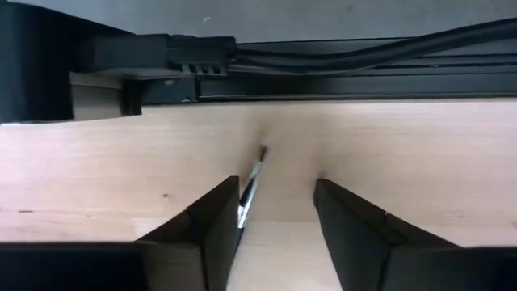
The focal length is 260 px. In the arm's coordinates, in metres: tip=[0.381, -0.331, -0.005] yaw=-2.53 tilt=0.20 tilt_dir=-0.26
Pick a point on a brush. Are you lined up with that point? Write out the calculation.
Brush: at (252, 187)
Where the gripper would land: (284, 193)
Offset right in the image ≈ -0.012 m
Offset up in the image ≈ 0.005 m
Image right, in the arm's axes = (cos(yaw), sin(yaw)) = (cos(-2.53), sin(-2.53)) = (-0.819, -0.574)
Image up, in the arm's axes = (-sin(yaw), cos(yaw)) = (0.574, -0.819)
Move = offset right * image right + offset up * image up = -0.012 * (-0.819, -0.574) + 0.005 * (0.574, -0.819) = (0.013, 0.003) m
New position = tip + move = (0.381, -0.331) + (0.013, 0.003) = (0.394, -0.328) m
Distance to move = sqrt(0.013^2 + 0.003^2) = 0.013 m
Lined up (within 0.02 m)? 0.013 < 0.02, so yes
